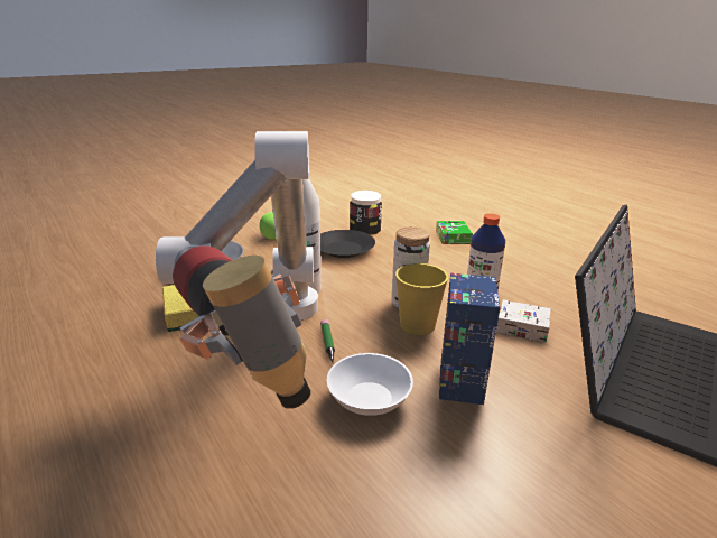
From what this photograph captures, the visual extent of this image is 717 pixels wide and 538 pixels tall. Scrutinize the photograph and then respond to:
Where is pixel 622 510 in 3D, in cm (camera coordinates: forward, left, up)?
(55.8, -29.6, -27.1)

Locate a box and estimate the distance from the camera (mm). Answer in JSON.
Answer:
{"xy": [468, 337], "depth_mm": 662}

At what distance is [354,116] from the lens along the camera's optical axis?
2757 mm

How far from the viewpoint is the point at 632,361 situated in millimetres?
782

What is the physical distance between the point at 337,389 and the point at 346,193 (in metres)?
0.931

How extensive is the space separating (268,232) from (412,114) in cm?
188.4

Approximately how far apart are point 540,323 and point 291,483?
0.493 metres

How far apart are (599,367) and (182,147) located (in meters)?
1.837

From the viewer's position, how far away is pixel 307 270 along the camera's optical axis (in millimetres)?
857

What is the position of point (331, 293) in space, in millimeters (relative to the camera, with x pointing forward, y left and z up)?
(988, 54, -48)

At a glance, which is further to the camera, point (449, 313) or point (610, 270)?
point (610, 270)

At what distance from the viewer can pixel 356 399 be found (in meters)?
0.708

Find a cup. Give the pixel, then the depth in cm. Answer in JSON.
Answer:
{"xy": [418, 298], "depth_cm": 81.7}

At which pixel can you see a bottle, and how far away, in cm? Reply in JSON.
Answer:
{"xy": [487, 249], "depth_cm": 94.3}

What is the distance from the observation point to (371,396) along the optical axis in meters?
0.715

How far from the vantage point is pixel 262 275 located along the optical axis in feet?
1.302

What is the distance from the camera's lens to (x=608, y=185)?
1.661 meters

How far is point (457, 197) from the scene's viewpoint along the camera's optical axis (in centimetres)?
152.4

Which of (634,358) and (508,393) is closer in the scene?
(508,393)
